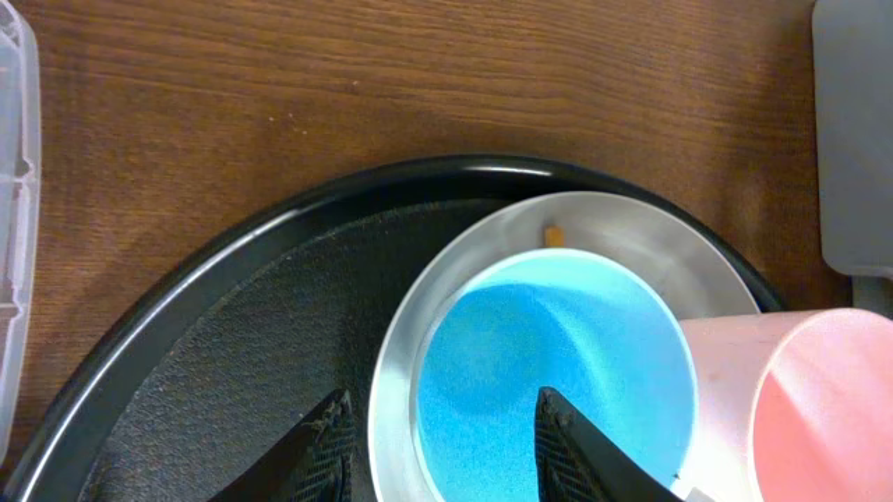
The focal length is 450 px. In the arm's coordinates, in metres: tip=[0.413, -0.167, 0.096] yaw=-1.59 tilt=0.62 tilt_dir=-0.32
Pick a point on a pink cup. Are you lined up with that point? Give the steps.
Pink cup: at (791, 445)
Where the gripper would land if it went straight down: (400, 366)
Offset right in the picture ≈ 0.146 m
Offset up in the picture ≈ -0.028 m
Picture right, in the arm's axes = (cos(yaw), sin(yaw)) = (cos(-1.59), sin(-1.59)) = (-0.019, -1.000)
Picture up, in the arm's axes = (-sin(yaw), cos(yaw)) = (1.000, -0.019)
Move = offset right * picture right + offset up * picture up = 0.146 * (-0.019, -1.000) + (-0.028) * (1.000, -0.019) = (-0.031, -0.145) m
Goal = tip + move = (0.413, -0.167) + (-0.031, -0.145) = (0.382, -0.312) m
Length of the move = sqrt((-0.031)^2 + (-0.145)^2) = 0.148 m
Lined up (within 0.02 m)? 0.148 >= 0.02, so no
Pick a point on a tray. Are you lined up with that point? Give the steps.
Tray: at (253, 333)
Where the gripper would land if it went straight down: (400, 366)
Offset right in the picture ≈ -0.058 m
Offset up in the picture ≈ 0.012 m
Picture right, in the arm's axes = (cos(yaw), sin(yaw)) = (cos(-1.59), sin(-1.59)) = (-0.019, -1.000)
Picture up, in the arm's axes = (-sin(yaw), cos(yaw)) = (1.000, -0.019)
Move = offset right * picture right + offset up * picture up = -0.058 * (-0.019, -1.000) + 0.012 * (1.000, -0.019) = (0.013, 0.058) m
Goal = tip + move = (0.413, -0.167) + (0.013, 0.058) = (0.426, -0.109) m
Length of the move = sqrt(0.013^2 + 0.058^2) = 0.059 m
Lined up (within 0.02 m)? 0.059 >= 0.02, so no
